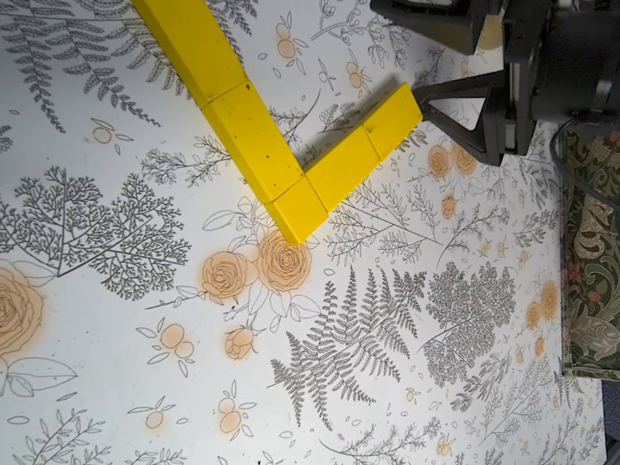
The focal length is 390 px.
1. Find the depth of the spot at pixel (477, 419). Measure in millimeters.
around 360 millimeters
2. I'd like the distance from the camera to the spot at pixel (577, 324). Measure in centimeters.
around 44.5 centimeters
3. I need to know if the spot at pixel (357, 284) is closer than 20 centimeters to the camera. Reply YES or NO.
NO
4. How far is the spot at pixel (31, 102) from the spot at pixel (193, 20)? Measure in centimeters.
around 8.5 centimeters
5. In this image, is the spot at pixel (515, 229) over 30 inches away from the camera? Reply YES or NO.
NO
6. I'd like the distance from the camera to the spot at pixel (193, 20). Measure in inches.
around 8.7 inches
